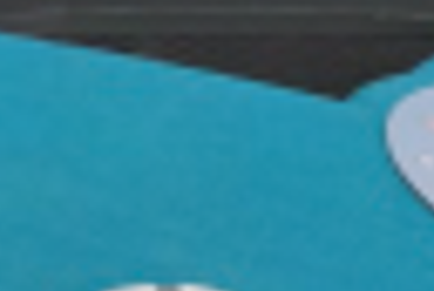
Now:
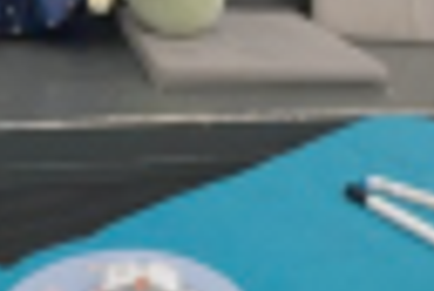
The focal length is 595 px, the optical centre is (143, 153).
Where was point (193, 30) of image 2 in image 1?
out of view
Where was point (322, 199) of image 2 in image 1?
out of view
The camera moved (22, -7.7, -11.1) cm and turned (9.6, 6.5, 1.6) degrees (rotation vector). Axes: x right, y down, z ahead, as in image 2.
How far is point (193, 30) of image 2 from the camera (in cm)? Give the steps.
Match in image 1: out of view, so can't triangulate
Depth ≈ 113.2 cm
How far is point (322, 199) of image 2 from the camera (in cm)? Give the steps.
Match in image 1: out of view, so can't triangulate
Depth ≈ 65.0 cm
